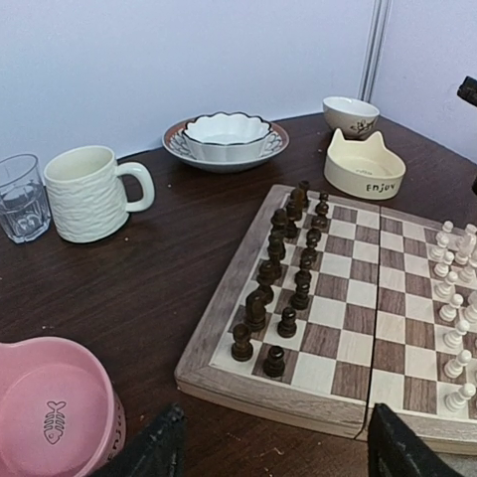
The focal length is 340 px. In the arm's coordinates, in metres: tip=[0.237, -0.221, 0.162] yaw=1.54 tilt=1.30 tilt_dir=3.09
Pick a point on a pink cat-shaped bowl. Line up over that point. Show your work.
Pink cat-shaped bowl: at (43, 416)
Spot straight below the gripper: below the image
Error right in the image ~ -0.171 m
Error up in the image ~ 0.027 m
Image right, in the arm's axes = (cos(yaw), sin(yaw)) = (cos(1.54), sin(1.54)) = (0.031, 1.000)
Image up, in the arm's axes = (-sin(yaw), cos(yaw)) = (-1.000, 0.031)
Move = error right * image right + error up * image up = -0.171 * (0.031, 1.000) + 0.027 * (-1.000, 0.031) = (-0.032, -0.170) m
New position = tip + move = (0.237, -0.221) + (-0.032, -0.170) = (0.205, -0.391) m
Length of the move = sqrt((-0.032)**2 + (-0.170)**2) = 0.173 m
Lined up to begin with (within 0.02 m)? 0.173 >= 0.02, so no
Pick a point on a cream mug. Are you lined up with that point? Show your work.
Cream mug: at (89, 204)
Spot straight below the gripper: below the image
Error right in the image ~ -0.202 m
Error up in the image ~ 0.246 m
Image right, in the arm's axes = (cos(yaw), sin(yaw)) = (cos(1.54), sin(1.54)) = (0.031, 1.000)
Image up, in the arm's axes = (-sin(yaw), cos(yaw)) = (-1.000, 0.031)
Move = error right * image right + error up * image up = -0.202 * (0.031, 1.000) + 0.246 * (-1.000, 0.031) = (-0.252, -0.194) m
New position = tip + move = (0.237, -0.221) + (-0.252, -0.194) = (-0.015, -0.415) m
Length of the move = sqrt((-0.252)**2 + (-0.194)**2) = 0.318 m
Lined up (within 0.02 m)? 0.318 >= 0.02, so no
